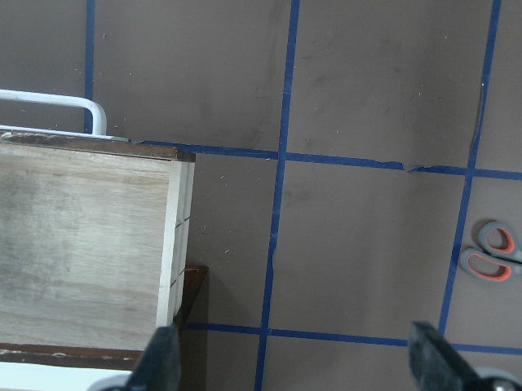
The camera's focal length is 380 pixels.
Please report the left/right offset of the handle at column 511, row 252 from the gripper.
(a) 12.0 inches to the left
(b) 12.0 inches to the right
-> b
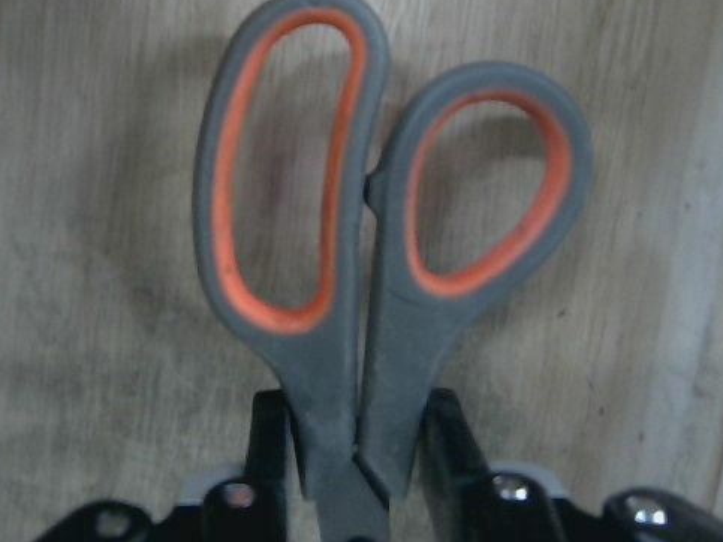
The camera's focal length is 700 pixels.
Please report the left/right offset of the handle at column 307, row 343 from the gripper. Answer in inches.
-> 0.4 inches to the left.
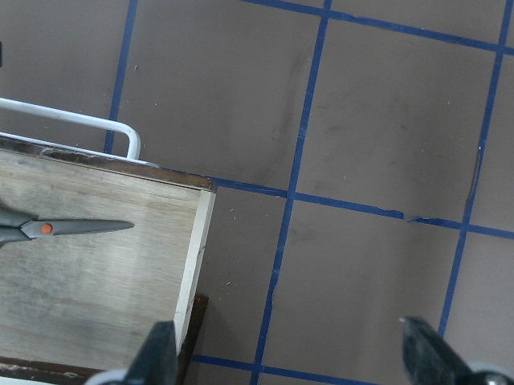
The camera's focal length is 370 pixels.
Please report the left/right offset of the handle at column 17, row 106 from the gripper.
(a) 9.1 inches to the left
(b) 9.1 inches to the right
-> a
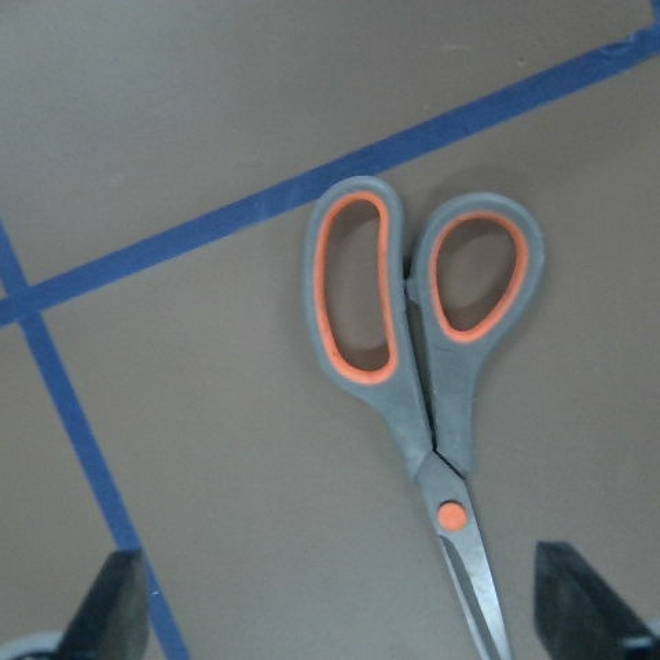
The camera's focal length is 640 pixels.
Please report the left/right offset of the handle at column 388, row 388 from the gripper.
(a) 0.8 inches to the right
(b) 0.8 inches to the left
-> a
